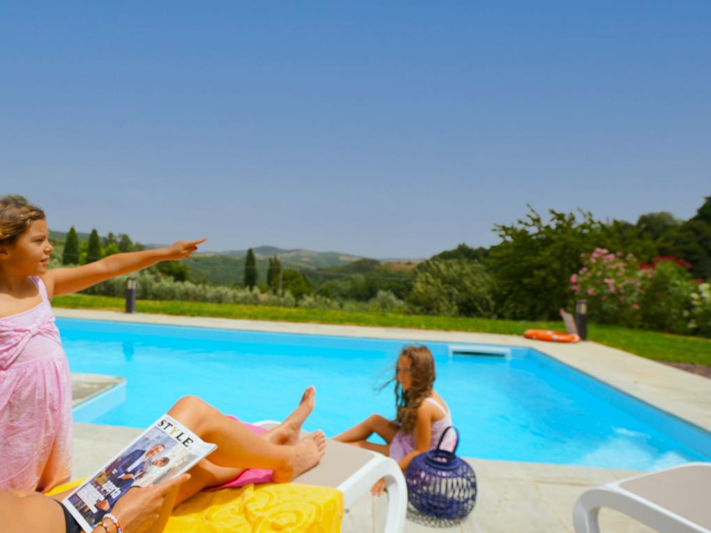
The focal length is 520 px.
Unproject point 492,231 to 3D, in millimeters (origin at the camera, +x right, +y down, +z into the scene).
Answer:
(3634, -967, 14460)

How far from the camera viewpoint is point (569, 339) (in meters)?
9.88

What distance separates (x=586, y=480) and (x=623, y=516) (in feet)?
1.50

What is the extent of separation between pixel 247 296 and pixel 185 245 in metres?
12.3

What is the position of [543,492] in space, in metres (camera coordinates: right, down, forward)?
(1.22, 1.50, 3.65)

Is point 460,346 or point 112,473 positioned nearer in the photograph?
point 112,473

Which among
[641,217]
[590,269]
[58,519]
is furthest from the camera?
[641,217]

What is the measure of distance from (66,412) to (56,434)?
0.10 metres

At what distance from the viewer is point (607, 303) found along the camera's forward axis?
40.7 ft

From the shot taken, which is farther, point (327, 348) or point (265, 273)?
point (265, 273)

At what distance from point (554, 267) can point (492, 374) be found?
5.33m

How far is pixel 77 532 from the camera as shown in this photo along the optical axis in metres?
1.49

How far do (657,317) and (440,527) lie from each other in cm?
1096

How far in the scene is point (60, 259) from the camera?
16578 mm

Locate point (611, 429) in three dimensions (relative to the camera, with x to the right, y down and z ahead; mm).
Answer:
(3001, 1935, 6619)

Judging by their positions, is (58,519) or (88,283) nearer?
(58,519)

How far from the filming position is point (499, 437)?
6.97 m

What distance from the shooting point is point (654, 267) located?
1266 centimetres

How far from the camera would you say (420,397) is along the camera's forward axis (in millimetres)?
3464

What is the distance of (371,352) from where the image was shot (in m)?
9.65

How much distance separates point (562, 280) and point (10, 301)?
1302 centimetres

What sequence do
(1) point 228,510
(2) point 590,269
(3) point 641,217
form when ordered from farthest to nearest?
(3) point 641,217, (2) point 590,269, (1) point 228,510

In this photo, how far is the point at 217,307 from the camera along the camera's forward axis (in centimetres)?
1264
